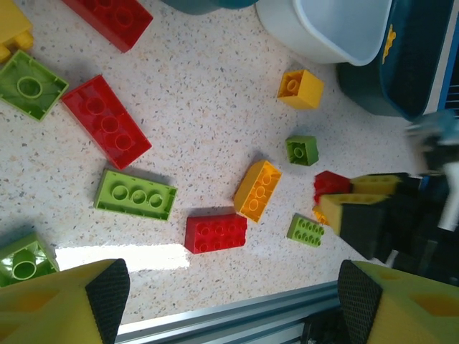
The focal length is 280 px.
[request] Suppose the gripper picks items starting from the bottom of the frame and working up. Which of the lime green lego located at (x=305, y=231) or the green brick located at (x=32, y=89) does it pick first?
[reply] the lime green lego
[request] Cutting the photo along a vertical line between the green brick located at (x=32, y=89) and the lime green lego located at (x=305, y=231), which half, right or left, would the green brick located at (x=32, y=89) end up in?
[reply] left
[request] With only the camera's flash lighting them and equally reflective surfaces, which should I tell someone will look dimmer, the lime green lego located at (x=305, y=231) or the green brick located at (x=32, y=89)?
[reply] the lime green lego
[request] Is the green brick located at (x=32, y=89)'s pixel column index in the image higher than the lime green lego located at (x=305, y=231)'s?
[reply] no
